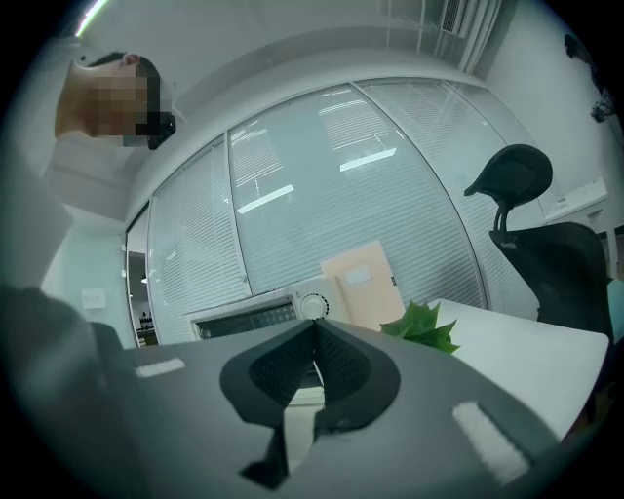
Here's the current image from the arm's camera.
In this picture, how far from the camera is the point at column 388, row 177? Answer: It's 61.2 cm away.
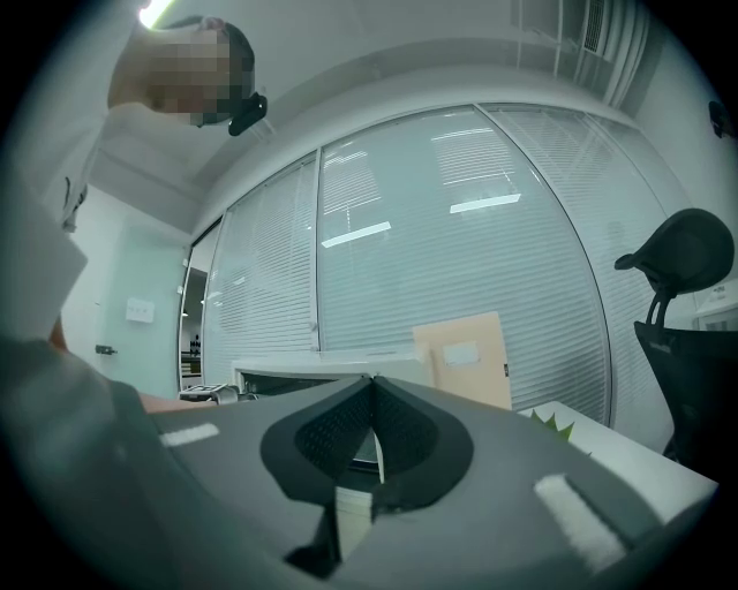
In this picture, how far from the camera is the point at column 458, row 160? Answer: It's 61.4 cm away.
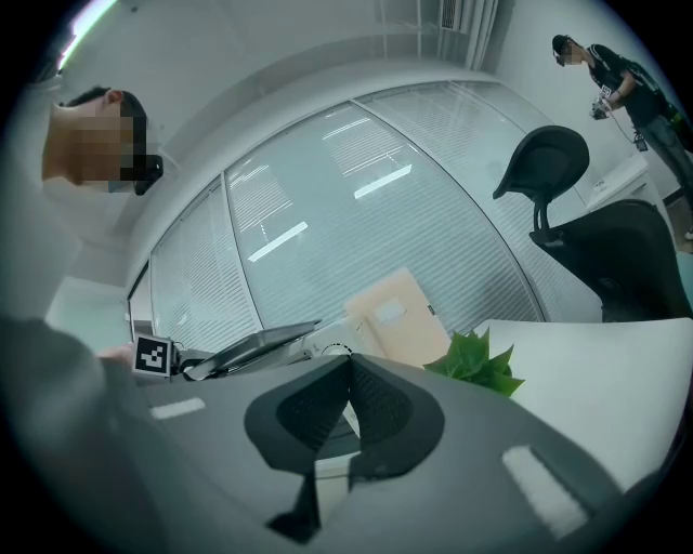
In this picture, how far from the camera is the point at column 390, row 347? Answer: It's 44.2 cm away.
